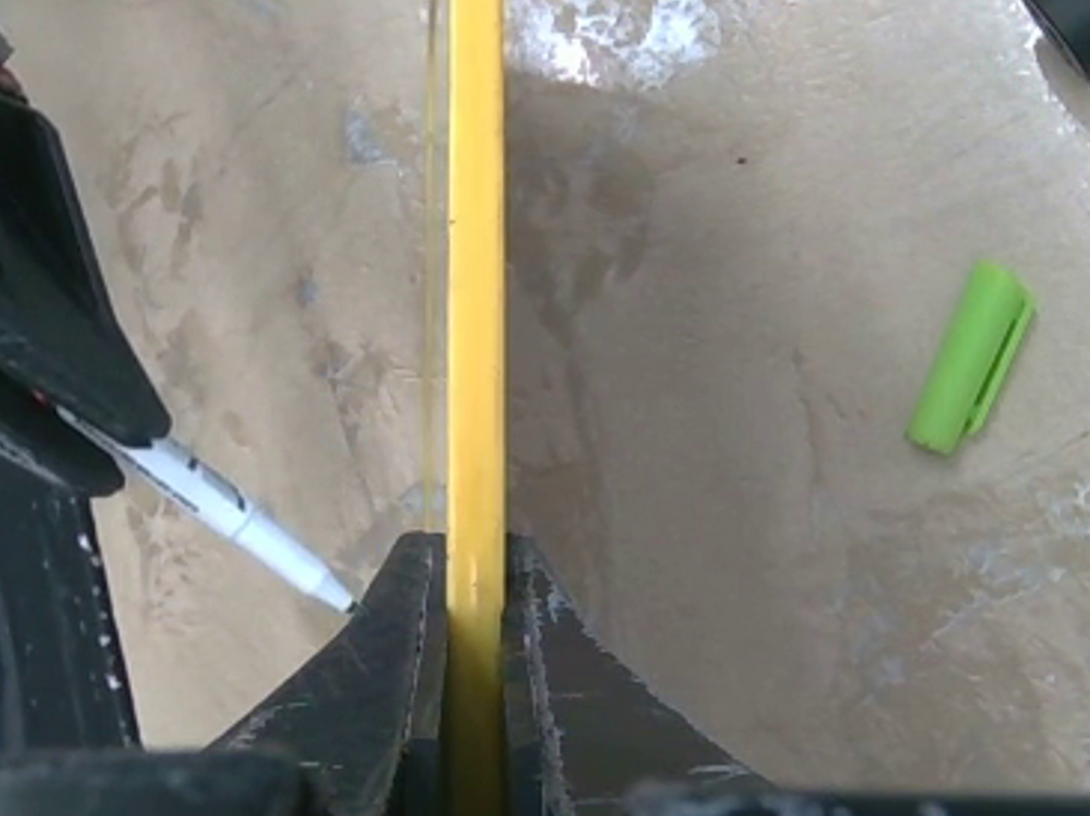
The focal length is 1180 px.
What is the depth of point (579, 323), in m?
0.309
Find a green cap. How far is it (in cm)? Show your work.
Pixel: (972, 355)
Endpoints: (935, 455), (1010, 273)
Apparent span = sqrt((1010 - 935)**2 + (455 - 273)**2) = 197 px
Actual span ~ 4.2 cm
Depth = focal length * actual span / apparent span = 1180 * 4.2 / 197 = 25.2 cm
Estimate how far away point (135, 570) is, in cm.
38.1
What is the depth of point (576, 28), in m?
0.320
